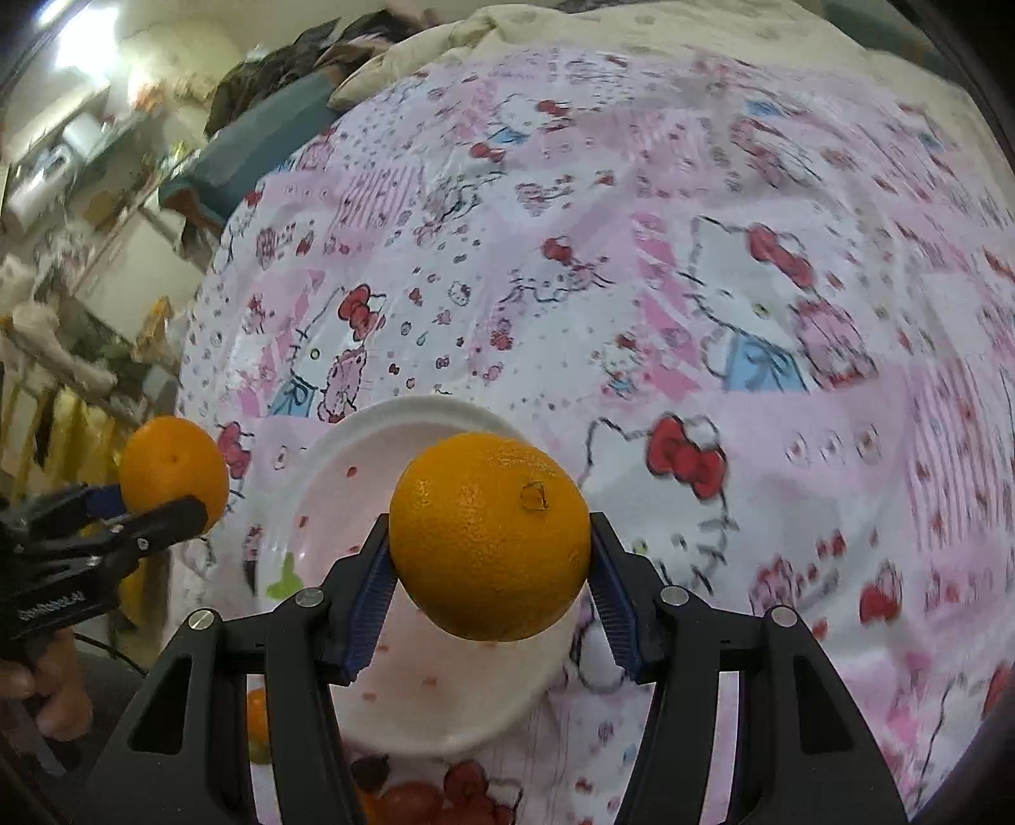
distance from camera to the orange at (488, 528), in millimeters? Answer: 89 millimeters.
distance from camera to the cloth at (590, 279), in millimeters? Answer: 240 millimeters.
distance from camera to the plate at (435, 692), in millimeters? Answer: 165 millimeters.
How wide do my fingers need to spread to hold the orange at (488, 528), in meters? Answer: Around 0.052 meters across.
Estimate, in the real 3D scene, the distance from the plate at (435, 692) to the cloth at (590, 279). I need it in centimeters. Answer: They're about 26.1 centimeters apart.
